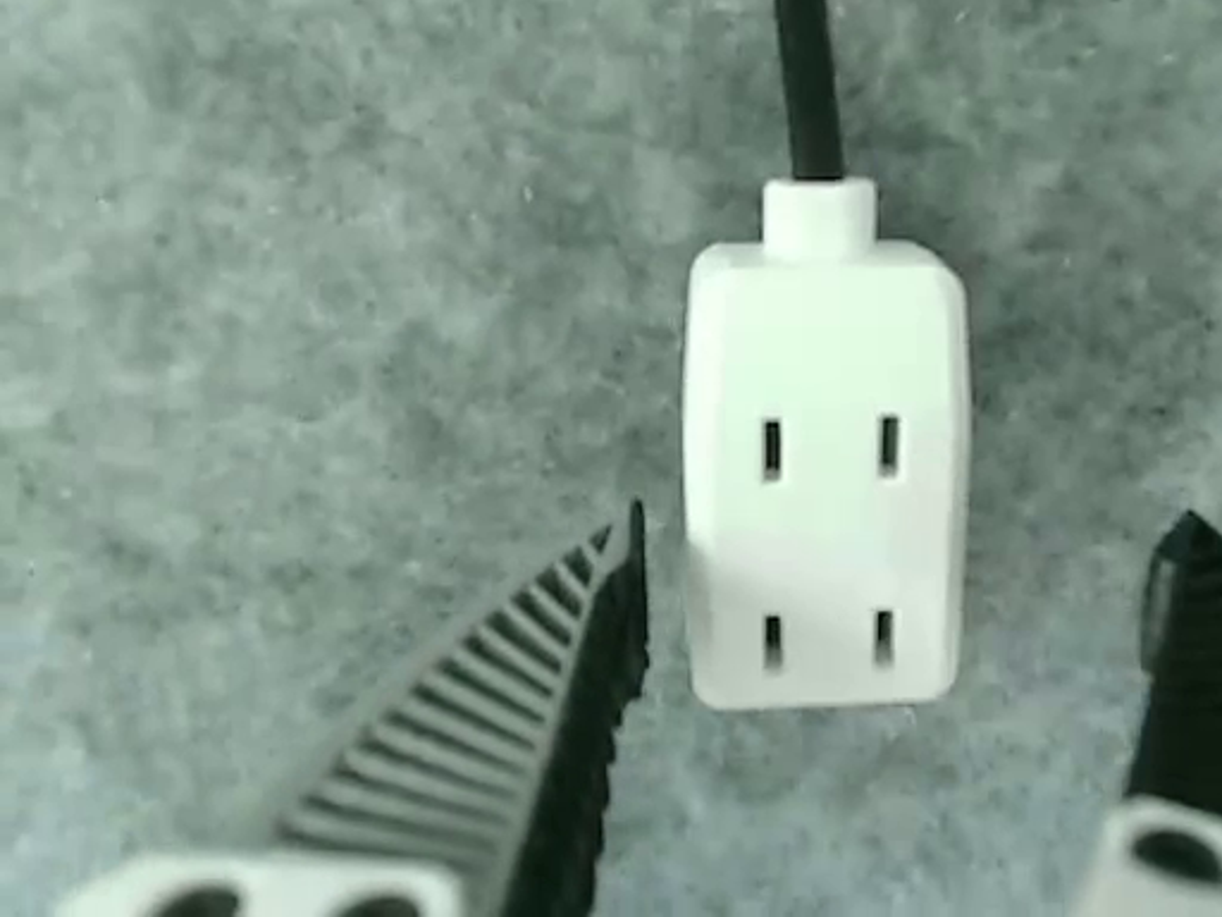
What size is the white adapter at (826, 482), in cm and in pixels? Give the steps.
Actual size ≈ 5.7 cm
Edge pixels: (826, 182), (826, 705)
Size in pixels = 705 − 182 = 523 px
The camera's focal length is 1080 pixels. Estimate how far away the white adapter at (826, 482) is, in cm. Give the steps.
Distance = focal length × actual size / size in pixels = 1080 × 5.7 / 523 = 11.8 cm
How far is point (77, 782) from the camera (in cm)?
13.6
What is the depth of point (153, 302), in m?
0.120
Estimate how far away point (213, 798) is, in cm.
13.9
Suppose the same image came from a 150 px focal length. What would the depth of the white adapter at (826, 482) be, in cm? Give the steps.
Distance = focal length × actual size / size in pixels = 150 × 5.7 / 523 = 1.6 cm
